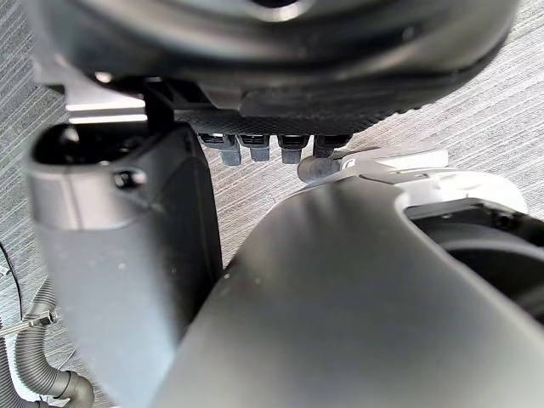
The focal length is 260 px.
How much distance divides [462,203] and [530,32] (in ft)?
2.192

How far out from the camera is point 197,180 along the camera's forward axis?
0.064 m

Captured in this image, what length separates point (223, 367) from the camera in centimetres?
5.1

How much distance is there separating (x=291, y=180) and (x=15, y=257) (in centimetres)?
94.9

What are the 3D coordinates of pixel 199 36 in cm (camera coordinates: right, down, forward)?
(-1.3, -2.9, 4.3)

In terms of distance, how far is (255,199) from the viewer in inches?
25.63

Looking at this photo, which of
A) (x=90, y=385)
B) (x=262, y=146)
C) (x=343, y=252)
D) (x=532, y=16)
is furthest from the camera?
(x=90, y=385)

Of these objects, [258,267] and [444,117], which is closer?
[258,267]

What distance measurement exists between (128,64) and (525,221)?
0.117 m

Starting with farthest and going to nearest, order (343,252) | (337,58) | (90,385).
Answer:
(90,385) > (343,252) > (337,58)

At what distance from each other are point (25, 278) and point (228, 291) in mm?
1151

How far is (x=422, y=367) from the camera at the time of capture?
4.5cm

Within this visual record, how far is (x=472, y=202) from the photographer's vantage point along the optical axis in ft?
0.314

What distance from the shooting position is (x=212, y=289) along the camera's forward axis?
6.9 centimetres

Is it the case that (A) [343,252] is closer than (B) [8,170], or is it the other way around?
(A) [343,252]

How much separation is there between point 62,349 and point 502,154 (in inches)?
55.25

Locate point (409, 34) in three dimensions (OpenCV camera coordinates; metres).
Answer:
(0.023, -0.030, 0.044)

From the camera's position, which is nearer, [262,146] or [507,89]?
[262,146]

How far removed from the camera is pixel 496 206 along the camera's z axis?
90mm

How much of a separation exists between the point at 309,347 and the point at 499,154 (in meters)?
0.687

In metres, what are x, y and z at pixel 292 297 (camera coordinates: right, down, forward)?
(0.004, 0.021, 0.061)

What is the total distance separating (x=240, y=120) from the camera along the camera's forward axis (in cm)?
8.0

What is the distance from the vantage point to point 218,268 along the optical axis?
0.240 ft
